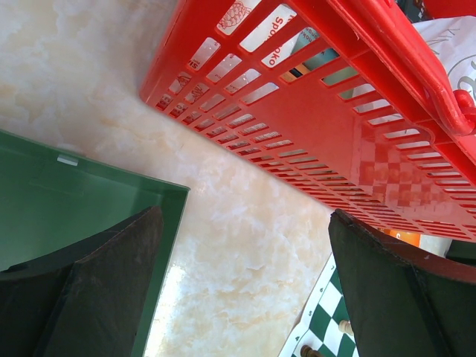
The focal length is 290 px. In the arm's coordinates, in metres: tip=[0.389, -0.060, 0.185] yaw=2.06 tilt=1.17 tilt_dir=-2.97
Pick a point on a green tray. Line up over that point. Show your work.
Green tray: pixel (62, 197)
Where the gripper would land: (144, 225)
Offset right in the picture ~ -0.073 m
Offset up in the picture ~ 0.023 m
Picture right, in the arm's axes = (cos(yaw), sin(yaw)) = (cos(2.06), sin(2.06)) = (-0.470, 0.883)
Picture up, in the arm's axes = (-sin(yaw), cos(yaw)) = (-0.883, -0.470)
Move = offset right * picture right + offset up * picture up = -0.073 * (-0.470, 0.883) + 0.023 * (-0.883, -0.470) = (0.014, -0.075) m
Target = tip + move = (0.389, -0.060) + (0.014, -0.075) = (0.403, -0.135) m
Distance to move = sqrt(0.014**2 + (-0.075)**2) = 0.076 m
Lined up before the move (within 0.02 m)? 0.076 >= 0.02, so no
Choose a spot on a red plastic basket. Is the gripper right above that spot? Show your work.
Red plastic basket: pixel (402, 174)
Where the gripper would land: (144, 225)
Offset right in the picture ~ 0.154 m
Offset up in the picture ~ 0.039 m
Picture right, in the arm's axes = (cos(yaw), sin(yaw)) = (cos(2.06), sin(2.06)) = (-0.470, 0.883)
Picture up, in the arm's axes = (-sin(yaw), cos(yaw)) = (-0.883, -0.470)
Move = offset right * picture right + offset up * picture up = 0.154 * (-0.470, 0.883) + 0.039 * (-0.883, -0.470) = (-0.107, 0.118) m
Target = tip + move = (0.389, -0.060) + (-0.107, 0.118) = (0.282, 0.058) m
Distance to move = sqrt((-0.107)**2 + 0.118**2) = 0.159 m
Lined up (within 0.02 m)? 0.159 >= 0.02, so no
